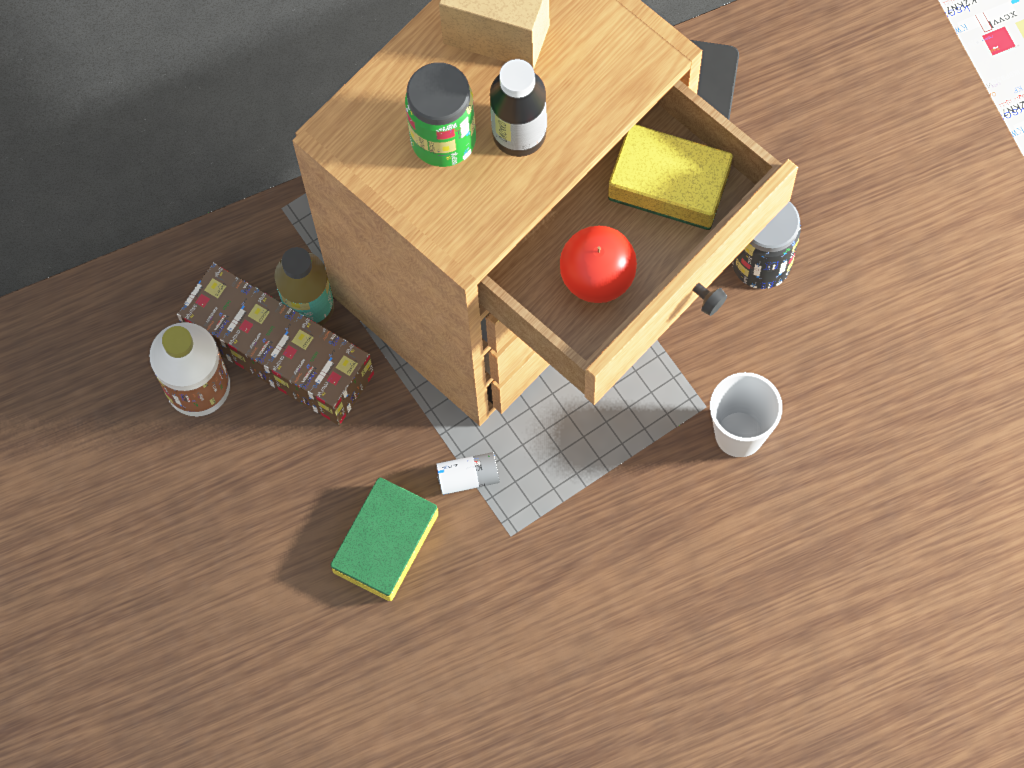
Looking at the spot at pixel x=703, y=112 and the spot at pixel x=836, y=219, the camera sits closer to the spot at pixel x=703, y=112.
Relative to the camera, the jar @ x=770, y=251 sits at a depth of 246 centimetres.
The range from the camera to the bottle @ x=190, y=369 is 243 centimetres.
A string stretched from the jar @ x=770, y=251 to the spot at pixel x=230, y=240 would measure 59 centimetres.
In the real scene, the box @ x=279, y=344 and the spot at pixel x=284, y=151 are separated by 90 centimetres, point to point.
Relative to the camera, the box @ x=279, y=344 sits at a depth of 249 centimetres.
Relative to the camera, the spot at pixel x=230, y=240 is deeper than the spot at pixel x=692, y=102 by 37 centimetres.
